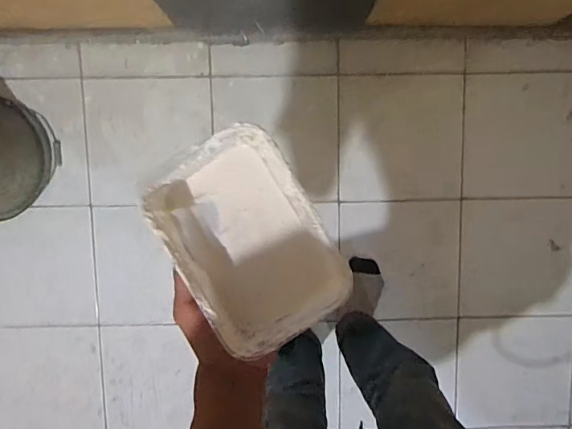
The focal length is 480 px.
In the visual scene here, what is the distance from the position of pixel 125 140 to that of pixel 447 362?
0.982m

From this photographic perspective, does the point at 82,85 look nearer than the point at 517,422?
Yes

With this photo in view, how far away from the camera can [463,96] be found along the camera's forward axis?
115.4 centimetres

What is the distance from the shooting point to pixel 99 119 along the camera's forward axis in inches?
45.51

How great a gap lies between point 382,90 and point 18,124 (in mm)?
827

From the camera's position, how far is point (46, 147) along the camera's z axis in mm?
1140

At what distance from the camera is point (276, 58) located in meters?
1.102

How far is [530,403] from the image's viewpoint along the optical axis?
1.273 meters

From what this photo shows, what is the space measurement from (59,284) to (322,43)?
86.3 centimetres

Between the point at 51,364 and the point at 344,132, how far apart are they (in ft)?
3.019

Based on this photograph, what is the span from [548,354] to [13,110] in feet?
4.732

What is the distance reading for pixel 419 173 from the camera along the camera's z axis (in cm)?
118.9

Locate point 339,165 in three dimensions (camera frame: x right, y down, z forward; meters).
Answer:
(0.131, -0.118, 1.173)

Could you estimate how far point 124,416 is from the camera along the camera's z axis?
123.7 centimetres

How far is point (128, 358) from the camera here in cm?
123.7

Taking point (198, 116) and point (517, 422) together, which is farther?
point (517, 422)

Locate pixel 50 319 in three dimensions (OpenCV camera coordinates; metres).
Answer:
(-0.580, 0.258, 1.205)

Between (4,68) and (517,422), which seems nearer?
(4,68)

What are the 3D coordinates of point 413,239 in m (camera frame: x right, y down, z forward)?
(0.324, 0.062, 1.217)

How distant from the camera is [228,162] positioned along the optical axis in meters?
0.425

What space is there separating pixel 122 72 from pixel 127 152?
0.605ft
